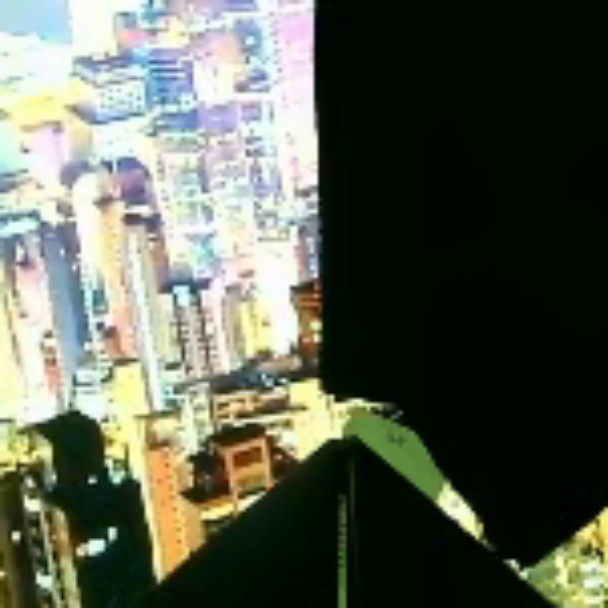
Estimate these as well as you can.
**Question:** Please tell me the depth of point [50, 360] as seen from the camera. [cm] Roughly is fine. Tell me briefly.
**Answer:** It's 44cm away.

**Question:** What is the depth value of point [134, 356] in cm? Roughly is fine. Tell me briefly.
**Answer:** Somewhere near 44cm.

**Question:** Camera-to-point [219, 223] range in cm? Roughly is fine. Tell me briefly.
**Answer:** Roughly 43cm.

